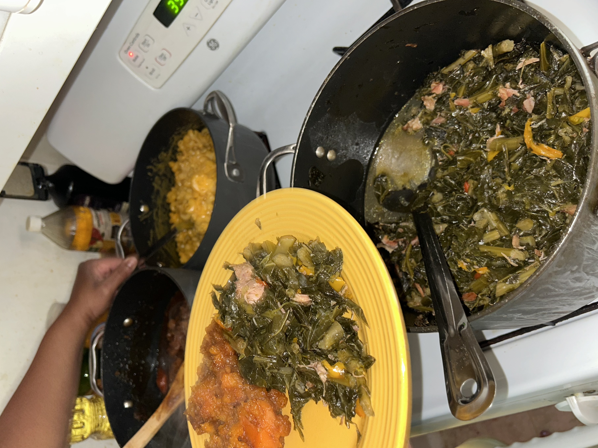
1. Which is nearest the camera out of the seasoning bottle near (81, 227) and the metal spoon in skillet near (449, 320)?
metal spoon in skillet
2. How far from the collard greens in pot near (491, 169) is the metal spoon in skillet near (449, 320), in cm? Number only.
15.4
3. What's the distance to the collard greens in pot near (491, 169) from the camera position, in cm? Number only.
52.2
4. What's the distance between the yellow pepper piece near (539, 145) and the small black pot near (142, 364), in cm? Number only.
54.4
